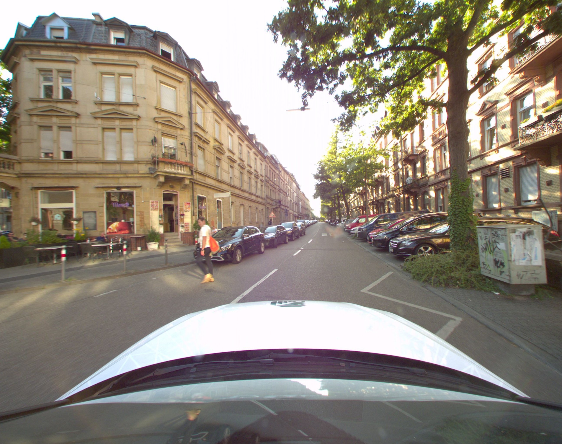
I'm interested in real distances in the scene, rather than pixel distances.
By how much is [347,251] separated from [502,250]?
23.6 feet

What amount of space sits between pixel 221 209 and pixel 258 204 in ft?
38.8

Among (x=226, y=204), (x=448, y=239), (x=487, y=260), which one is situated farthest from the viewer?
(x=226, y=204)

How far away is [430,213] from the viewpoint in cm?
962

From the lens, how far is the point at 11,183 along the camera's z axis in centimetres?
1234

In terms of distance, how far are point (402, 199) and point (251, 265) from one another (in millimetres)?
26655

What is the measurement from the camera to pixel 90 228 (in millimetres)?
12914

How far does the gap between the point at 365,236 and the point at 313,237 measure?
6711 millimetres

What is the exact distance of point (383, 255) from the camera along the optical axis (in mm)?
9229

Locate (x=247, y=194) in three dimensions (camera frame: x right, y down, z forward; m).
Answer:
(-4.79, -3.35, 26.85)

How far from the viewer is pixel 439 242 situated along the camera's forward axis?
7197mm

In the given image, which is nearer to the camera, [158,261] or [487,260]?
[487,260]

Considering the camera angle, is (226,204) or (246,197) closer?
(226,204)

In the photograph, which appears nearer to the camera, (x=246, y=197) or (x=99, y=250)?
(x=99, y=250)

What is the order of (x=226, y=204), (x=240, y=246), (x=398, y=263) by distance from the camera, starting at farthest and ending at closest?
1. (x=226, y=204)
2. (x=240, y=246)
3. (x=398, y=263)

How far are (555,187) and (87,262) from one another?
21.9m

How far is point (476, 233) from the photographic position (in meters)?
4.45

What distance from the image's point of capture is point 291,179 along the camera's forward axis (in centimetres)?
6655

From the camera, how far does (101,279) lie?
6.72 meters

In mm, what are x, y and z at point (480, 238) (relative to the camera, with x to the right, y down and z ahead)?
(4051, 359, 4354)

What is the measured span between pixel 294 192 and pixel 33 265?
6611 cm

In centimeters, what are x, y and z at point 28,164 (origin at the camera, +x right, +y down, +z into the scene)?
(-1530, -331, 1253)

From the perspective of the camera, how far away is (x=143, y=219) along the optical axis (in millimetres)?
13294
